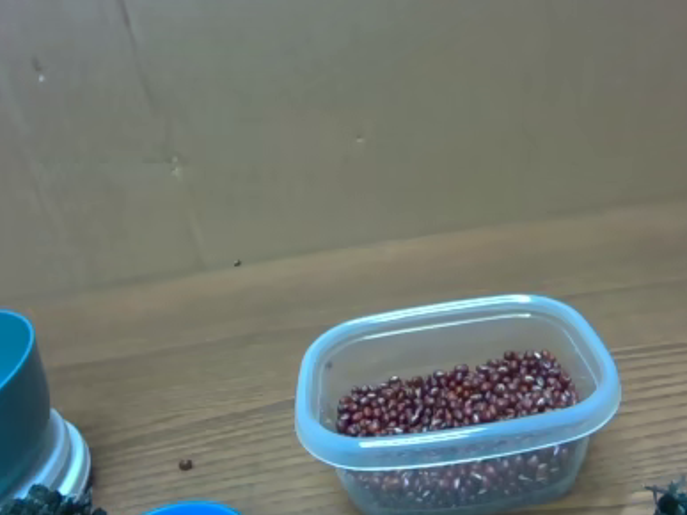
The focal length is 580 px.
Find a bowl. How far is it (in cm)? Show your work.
Pixel: (409, 473)
Edges: (296, 435), (619, 384)
Size in the image = √((619 - 296)² + (435 - 384)²) = 327 px
Physical size ≈ 15.2 cm
Distance from the camera = focal length × physical size / size in the image = 580 × 15.2 / 327 = 27.0 cm
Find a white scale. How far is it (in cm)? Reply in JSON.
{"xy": [63, 466], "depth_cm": 34.3}
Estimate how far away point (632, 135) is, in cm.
57.7
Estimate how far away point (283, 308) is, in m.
0.533
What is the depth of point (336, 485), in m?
0.336
